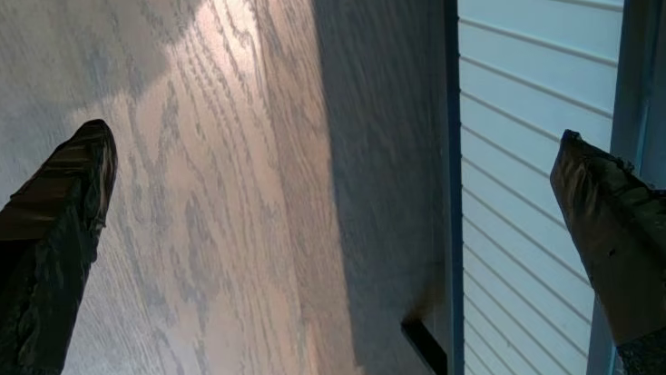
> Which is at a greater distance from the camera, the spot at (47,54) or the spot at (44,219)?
The spot at (47,54)
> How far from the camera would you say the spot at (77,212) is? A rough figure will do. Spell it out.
One hundred four millimetres
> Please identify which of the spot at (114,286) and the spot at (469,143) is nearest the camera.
The spot at (469,143)
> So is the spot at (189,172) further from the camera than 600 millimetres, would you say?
No
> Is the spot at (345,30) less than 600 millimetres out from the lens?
Yes
